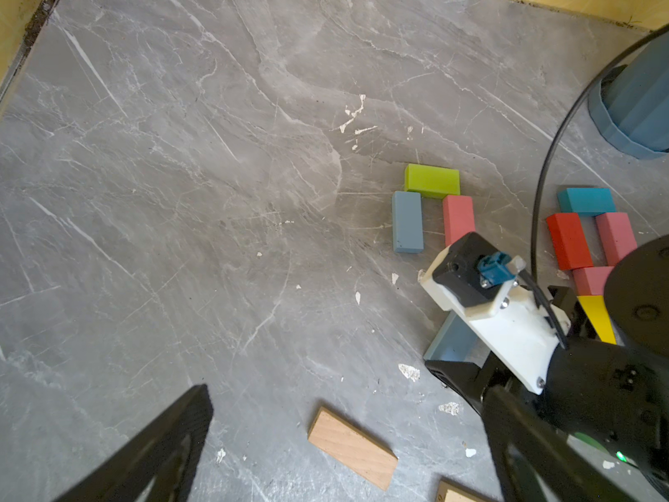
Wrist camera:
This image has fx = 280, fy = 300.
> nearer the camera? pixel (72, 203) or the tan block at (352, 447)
The tan block at (352, 447)
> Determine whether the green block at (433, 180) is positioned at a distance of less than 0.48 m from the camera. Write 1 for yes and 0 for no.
1
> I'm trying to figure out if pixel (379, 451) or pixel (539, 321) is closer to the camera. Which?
Pixel (539, 321)
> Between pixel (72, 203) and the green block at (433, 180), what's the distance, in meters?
0.368 m
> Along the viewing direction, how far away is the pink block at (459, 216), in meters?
0.301 m
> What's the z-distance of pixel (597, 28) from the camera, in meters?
0.425 m
